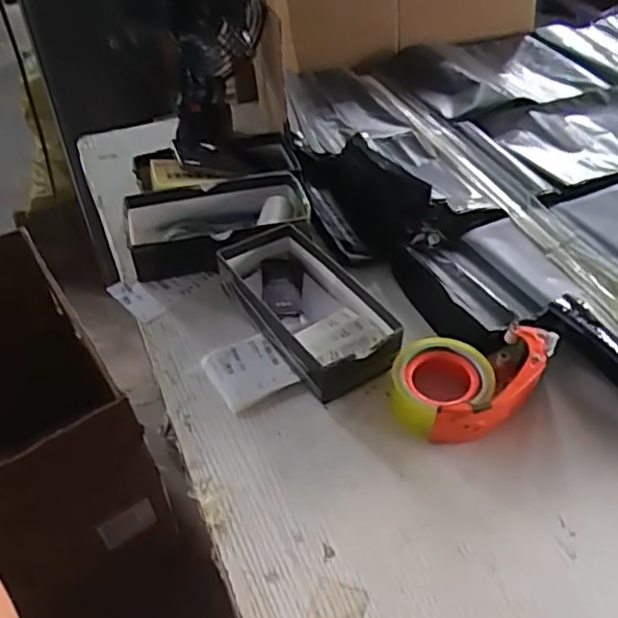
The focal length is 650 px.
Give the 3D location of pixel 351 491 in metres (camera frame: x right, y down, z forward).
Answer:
(0.038, 0.166, 0.596)

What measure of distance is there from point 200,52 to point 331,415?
57.8 cm

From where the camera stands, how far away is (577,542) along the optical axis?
1.812 ft

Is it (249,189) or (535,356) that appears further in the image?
(249,189)

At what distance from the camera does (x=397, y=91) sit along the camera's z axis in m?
1.151

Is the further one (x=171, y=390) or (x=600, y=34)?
(x=600, y=34)

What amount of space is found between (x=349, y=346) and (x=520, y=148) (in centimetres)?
51.4

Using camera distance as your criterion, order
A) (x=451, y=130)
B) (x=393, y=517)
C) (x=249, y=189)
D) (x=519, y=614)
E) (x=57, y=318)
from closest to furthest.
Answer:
(x=519, y=614) → (x=393, y=517) → (x=249, y=189) → (x=451, y=130) → (x=57, y=318)

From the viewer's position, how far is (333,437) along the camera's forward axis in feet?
2.098

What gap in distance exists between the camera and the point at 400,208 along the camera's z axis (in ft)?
2.818

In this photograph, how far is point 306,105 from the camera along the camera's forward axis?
1094 mm

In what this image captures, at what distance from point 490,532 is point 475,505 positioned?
0.026 m

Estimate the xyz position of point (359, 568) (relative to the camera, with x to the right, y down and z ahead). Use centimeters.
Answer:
(4.2, 21.5, 54.3)

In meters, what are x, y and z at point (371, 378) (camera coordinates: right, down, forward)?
(0.065, 0.072, 0.678)

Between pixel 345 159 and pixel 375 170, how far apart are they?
74mm

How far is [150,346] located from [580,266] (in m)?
0.500

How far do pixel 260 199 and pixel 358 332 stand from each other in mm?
276

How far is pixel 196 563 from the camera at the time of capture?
1.392 meters

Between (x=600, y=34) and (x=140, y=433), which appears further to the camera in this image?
(x=600, y=34)

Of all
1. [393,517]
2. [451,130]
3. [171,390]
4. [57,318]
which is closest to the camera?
[393,517]

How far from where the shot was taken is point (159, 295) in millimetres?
800

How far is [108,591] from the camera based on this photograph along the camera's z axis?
1.400 m

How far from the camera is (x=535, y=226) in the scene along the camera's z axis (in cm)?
82.8
